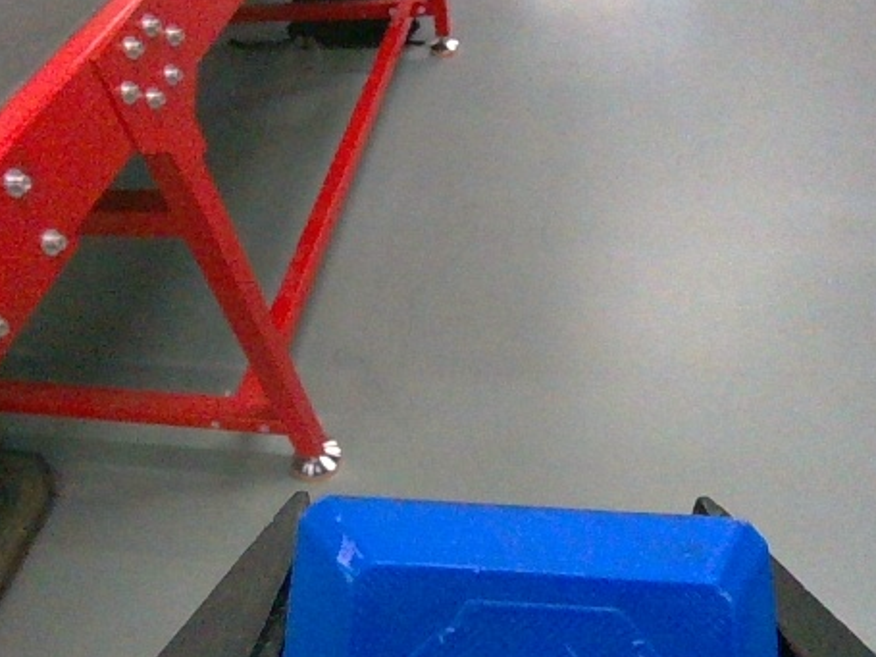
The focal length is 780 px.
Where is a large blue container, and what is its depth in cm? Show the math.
Location: (472, 636)
Opposite edges: (287, 631), (774, 631)
Apparent span = 774 - 287 = 487 px
Actual span: about 4.2 cm
Distance from the camera = focal length * actual span / apparent span = 780 * 4.2 / 487 = 6.7 cm
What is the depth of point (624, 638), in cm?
6.5
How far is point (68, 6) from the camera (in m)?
0.68
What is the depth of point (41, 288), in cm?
57.0
